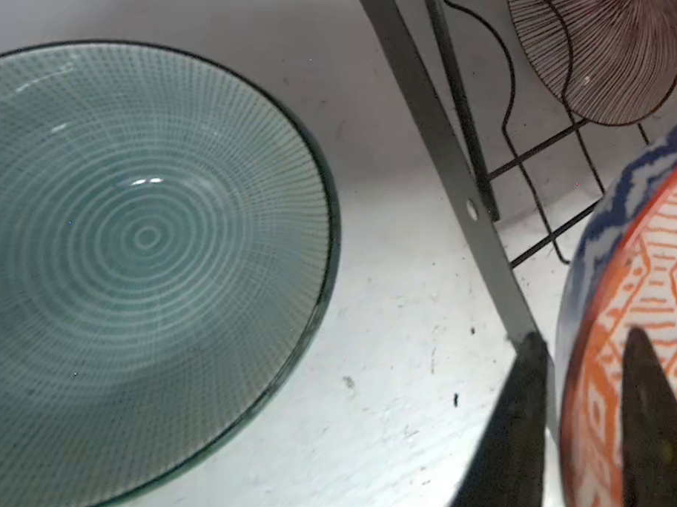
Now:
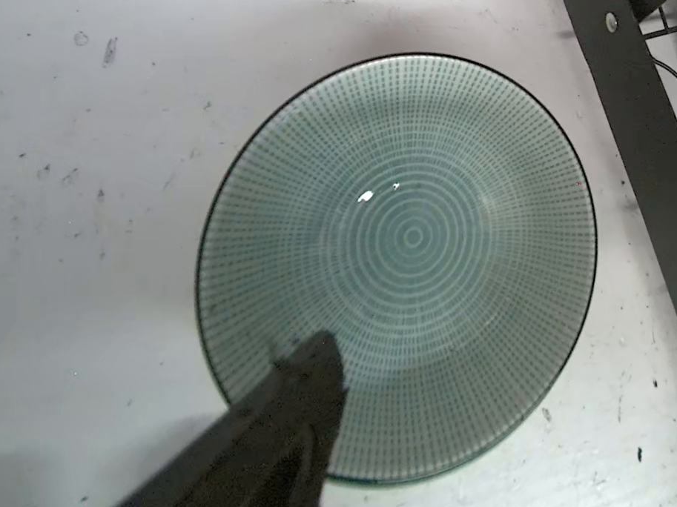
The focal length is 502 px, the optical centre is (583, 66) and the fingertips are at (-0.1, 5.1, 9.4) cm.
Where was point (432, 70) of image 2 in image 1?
[91, 59]
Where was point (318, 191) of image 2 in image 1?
out of view
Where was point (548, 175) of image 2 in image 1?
[278, 155]
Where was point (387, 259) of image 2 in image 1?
[113, 266]
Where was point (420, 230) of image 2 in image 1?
[155, 228]
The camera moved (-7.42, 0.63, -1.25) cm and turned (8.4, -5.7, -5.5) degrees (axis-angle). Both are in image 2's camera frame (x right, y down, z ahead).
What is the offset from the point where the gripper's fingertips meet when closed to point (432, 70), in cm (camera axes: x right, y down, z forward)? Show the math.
Match in image 1: (91, 59)
Lens distortion: small
Without the rotation = (91, 59) rotated by (-8.4, 5.7, 5.5) degrees = (179, 89)
Disparity in x = 179 − 432 = -253 px
Pixels from centre = 179 − 583 = -404 px
Depth = (focal length × move right − pixels from centre × move ahead) ÷ disparity = (502 × (-7.42) − (-404) × (-1.25)) ÷ (-253) = (-3724.84 − 505) ÷ (-253) = -4229.84 ÷ (-253) = 16.7 cm
Right of the camera = (x − centre x) × depth ÷ focal length = (432 − 583) × 16.7 ÷ 502 = -5.0 cm
Down from the camera = (y − centre y) × depth ÷ focal length = (70 − 66) × 16.7 ÷ 502 = 0.1 cm
Offset = (right, down, depth) − fingertips = (-5.0, 0.1, 16.7) − (-0.1, 5.1, 9.4) = (-4.9, -5.0, 7.3) cm
Between the fingers? no
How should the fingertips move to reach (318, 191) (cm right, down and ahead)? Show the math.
Match in image 1: out of view, so can't triangulate
Depth by eye ≈ 17.1 cm
Right of the camera ≈ -9.1 cm
Down from the camera ≈ 4.0 cm
Offset = (right, down, depth) − fingertips = (-9.1, 4.0, 17.1) − (-0.1, 5.1, 9.4) = (-9.0, -1.1, 7.7) cm
Between the fingers? no
